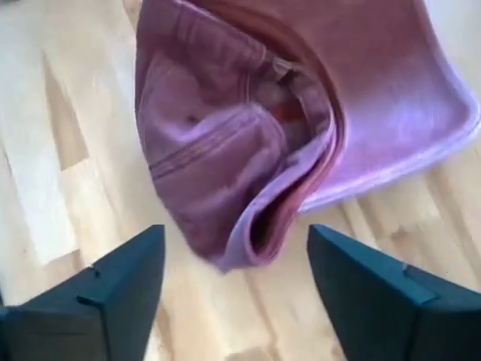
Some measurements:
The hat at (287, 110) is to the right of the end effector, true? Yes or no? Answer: yes
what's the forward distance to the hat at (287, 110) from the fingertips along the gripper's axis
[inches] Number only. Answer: 3.8
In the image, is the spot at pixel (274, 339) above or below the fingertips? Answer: below
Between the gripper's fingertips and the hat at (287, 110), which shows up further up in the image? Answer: the hat at (287, 110)
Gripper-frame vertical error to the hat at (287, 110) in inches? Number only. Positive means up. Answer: 1.1
